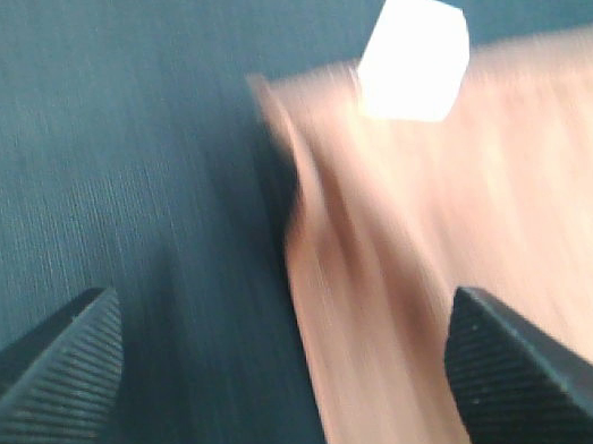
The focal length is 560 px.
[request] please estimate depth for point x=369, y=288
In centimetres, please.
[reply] 19.6 cm
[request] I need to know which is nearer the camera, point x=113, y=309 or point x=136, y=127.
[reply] point x=113, y=309
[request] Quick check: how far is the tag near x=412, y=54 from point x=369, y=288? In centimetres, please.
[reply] 9.3 cm
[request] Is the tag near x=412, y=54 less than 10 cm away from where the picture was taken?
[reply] no
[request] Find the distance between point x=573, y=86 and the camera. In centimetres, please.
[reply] 21.7 cm
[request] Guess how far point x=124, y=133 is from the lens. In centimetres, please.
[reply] 20.2 cm
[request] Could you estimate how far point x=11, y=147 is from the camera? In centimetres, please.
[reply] 19.9 cm
